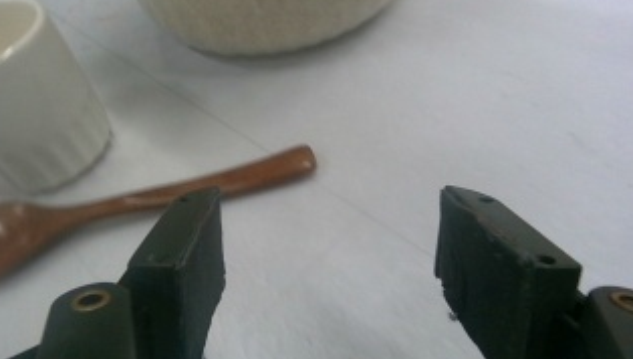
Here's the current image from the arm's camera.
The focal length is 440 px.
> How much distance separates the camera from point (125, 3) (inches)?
12.5 in
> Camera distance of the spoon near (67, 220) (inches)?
7.2 in
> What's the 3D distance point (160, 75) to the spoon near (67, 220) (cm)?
10.8 cm
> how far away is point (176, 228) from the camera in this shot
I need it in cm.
8.1 cm
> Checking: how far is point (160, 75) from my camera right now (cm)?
25.5 cm
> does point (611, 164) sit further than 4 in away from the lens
yes
